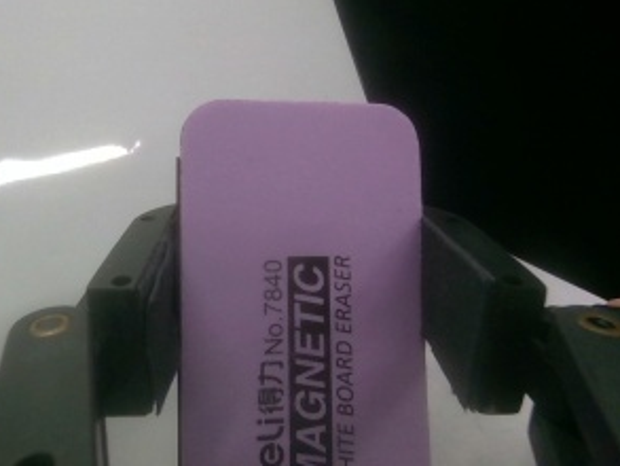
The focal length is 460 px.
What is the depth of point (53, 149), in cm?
20.2
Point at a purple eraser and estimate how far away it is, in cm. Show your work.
Position in the image: (303, 373)
Endpoints: (183, 283), (420, 283)
Size in the image = 420 - 183 = 237 px
Actual size: about 4.5 cm
Distance from the camera = focal length * actual size / size in the image = 460 * 4.5 / 237 = 8.7 cm
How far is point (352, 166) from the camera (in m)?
0.09
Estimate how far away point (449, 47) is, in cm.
116.2
